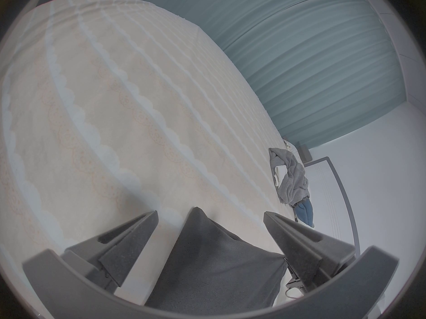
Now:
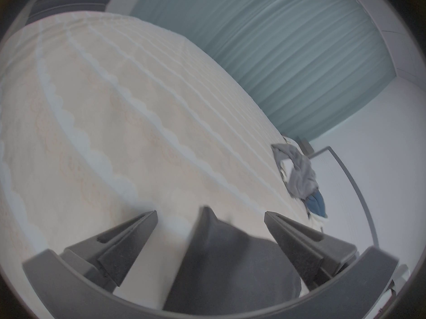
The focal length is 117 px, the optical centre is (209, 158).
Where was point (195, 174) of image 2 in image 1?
[191, 173]
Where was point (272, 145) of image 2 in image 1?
[270, 149]
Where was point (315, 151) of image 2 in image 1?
[313, 159]
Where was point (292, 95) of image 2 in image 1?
[299, 100]
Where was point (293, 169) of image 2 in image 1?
[286, 175]
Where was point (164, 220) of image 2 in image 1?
[160, 211]
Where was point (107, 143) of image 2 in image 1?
[115, 140]
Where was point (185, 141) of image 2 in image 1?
[185, 142]
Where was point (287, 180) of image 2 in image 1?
[278, 186]
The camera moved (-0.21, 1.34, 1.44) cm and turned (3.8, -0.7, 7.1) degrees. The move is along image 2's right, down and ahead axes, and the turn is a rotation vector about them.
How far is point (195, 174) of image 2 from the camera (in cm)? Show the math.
Match in image 1: (191, 173)
Lens distortion: small
With the camera's turn undone = (191, 173) rotated by (-3.8, 0.7, -7.1) degrees = (195, 183)
Parallax in y = 183 − 174 = 9 px, too small to triangulate
Depth ≈ 13.3 cm
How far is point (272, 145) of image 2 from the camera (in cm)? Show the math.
Match in image 1: (270, 149)
Lens distortion: too large to triangulate
Depth ≈ 47.6 cm
